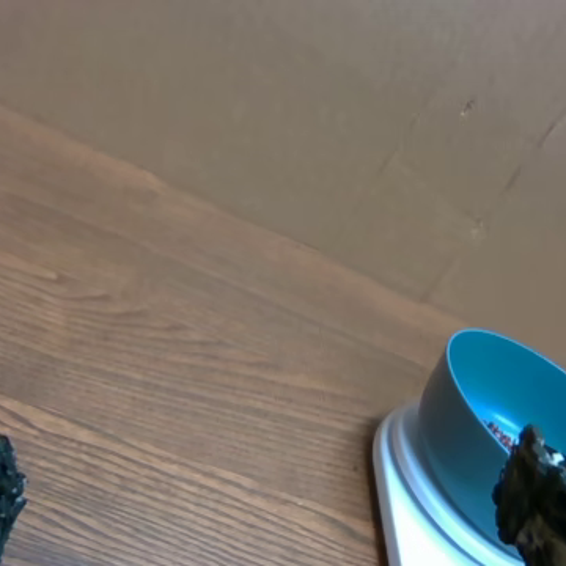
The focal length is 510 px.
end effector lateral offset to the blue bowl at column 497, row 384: Right by 7 inches
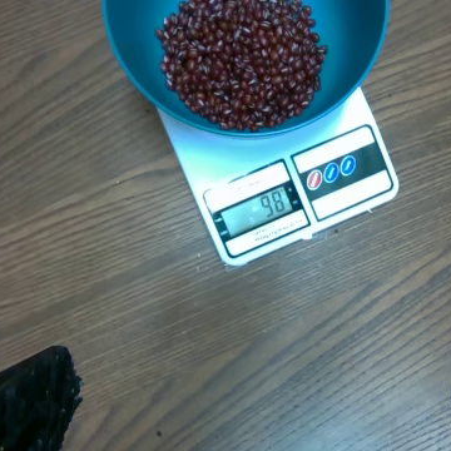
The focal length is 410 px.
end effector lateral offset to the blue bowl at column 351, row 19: Right by 2 inches
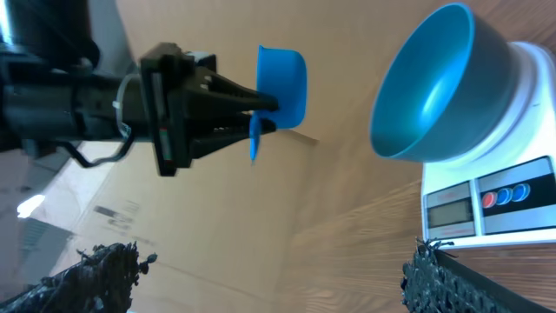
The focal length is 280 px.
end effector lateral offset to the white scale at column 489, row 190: Right by 8 inches
